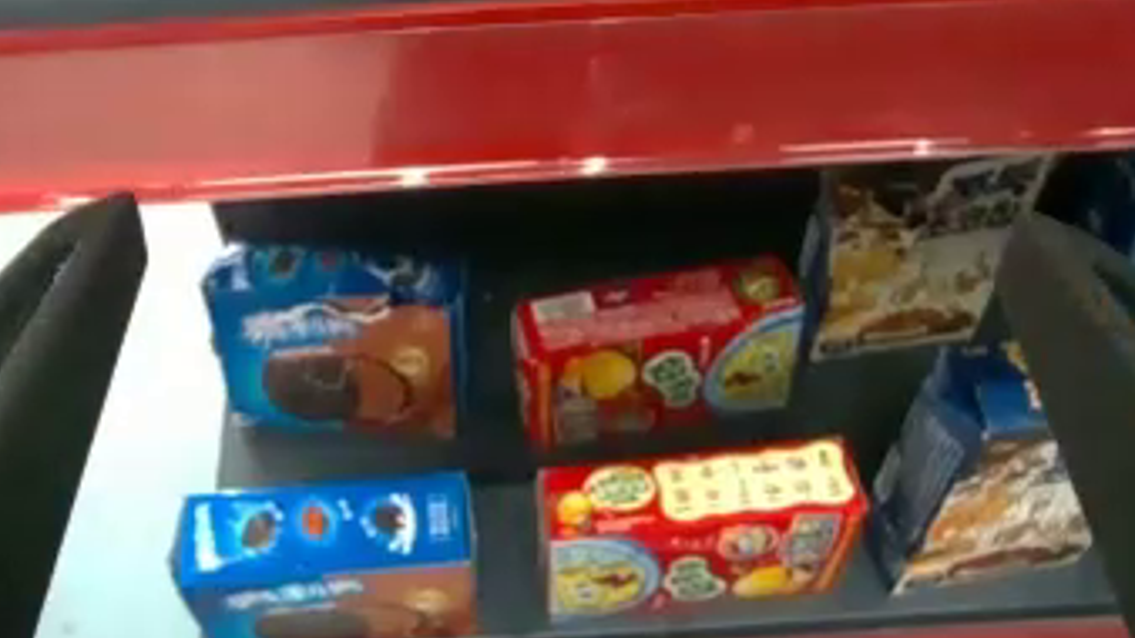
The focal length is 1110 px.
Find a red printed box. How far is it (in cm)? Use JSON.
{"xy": [653, 354], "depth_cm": 58.2}
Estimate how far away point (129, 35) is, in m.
0.240
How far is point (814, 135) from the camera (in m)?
0.253
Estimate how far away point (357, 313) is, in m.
0.585
